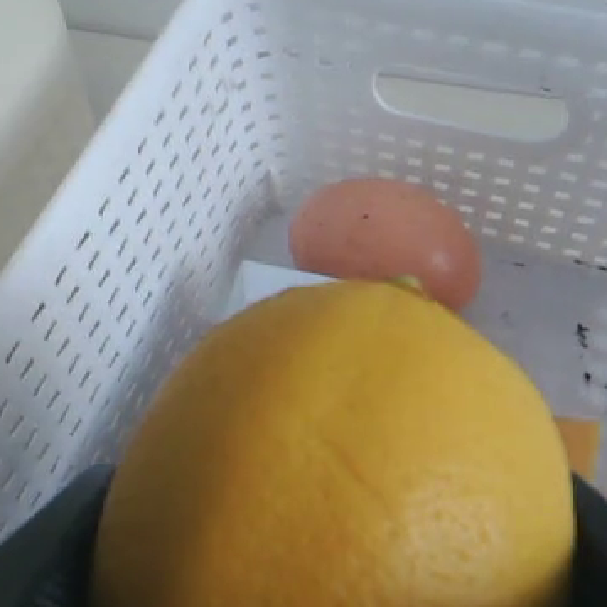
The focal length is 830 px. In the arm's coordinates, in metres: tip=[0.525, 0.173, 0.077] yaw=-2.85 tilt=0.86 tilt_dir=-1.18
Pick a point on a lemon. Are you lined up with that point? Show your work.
Lemon: pixel (336, 513)
Going straight down, the gripper lands at: (334, 527)
Error right in the picture ≈ 0.003 m
Error up in the picture ≈ -0.008 m
Picture right, in the arm's axes = (cos(yaw), sin(yaw)) = (cos(-2.85), sin(-2.85)) = (-0.958, -0.287)
Picture up, in the arm's axes = (-sin(yaw), cos(yaw)) = (0.287, -0.958)
Move = error right × picture right + error up × picture up = 0.003 × (-0.958, -0.287) + (-0.008) × (0.287, -0.958) = (-0.005, 0.007) m
Target = tip + move = (0.525, 0.173) + (-0.005, 0.007) = (0.520, 0.180) m
Length of the move = √((-0.005)² + 0.007²) = 0.009 m
Lined up (within 0.02 m)? 0.009 < 0.02, so yes
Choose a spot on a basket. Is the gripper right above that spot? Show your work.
Basket: pixel (127, 260)
Going straight down, the gripper lands at: (334, 527)
Error right in the picture ≈ -0.056 m
Error up in the picture ≈ 0.077 m
Picture right, in the arm's axes = (cos(yaw), sin(yaw)) = (cos(-2.85), sin(-2.85)) = (-0.958, -0.287)
Picture up, in the arm's axes = (-sin(yaw), cos(yaw)) = (0.287, -0.958)
Move = error right × picture right + error up × picture up = -0.056 × (-0.958, -0.287) + 0.077 × (0.287, -0.958) = (0.076, -0.058) m
Target = tip + move = (0.525, 0.173) + (0.076, -0.058) = (0.601, 0.115) m
Length of the move = √(0.076² + (-0.058)²) = 0.096 m
Lined up (within 0.02 m)? 0.096 ≥ 0.02, so no
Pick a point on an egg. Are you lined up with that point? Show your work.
Egg: pixel (381, 236)
Going straight down, the gripper lands at: (334, 527)
Error right in the picture ≈ 0.007 m
Error up in the picture ≈ 0.096 m
Picture right, in the arm's axes = (cos(yaw), sin(yaw)) = (cos(-2.85), sin(-2.85)) = (-0.958, -0.287)
Picture up, in the arm's axes = (-sin(yaw), cos(yaw)) = (0.287, -0.958)
Move = error right × picture right + error up × picture up = 0.007 × (-0.958, -0.287) + 0.096 × (0.287, -0.958) = (0.021, -0.094) m
Target = tip + move = (0.525, 0.173) + (0.021, -0.094) = (0.546, 0.079) m
Length of the move = √(0.021² + (-0.094)²) = 0.096 m
Lined up (within 0.02 m)? 0.096 ≥ 0.02, so no
